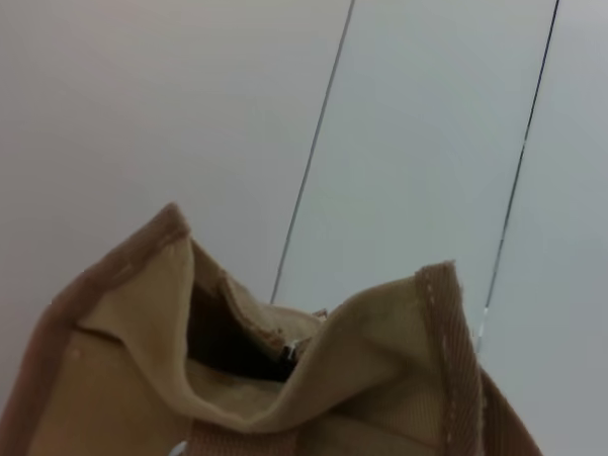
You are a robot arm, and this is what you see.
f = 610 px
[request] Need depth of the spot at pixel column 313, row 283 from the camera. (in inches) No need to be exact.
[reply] 24 inches
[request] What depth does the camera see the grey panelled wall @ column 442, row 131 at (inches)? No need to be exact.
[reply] 29 inches
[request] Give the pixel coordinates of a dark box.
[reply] Not in frame
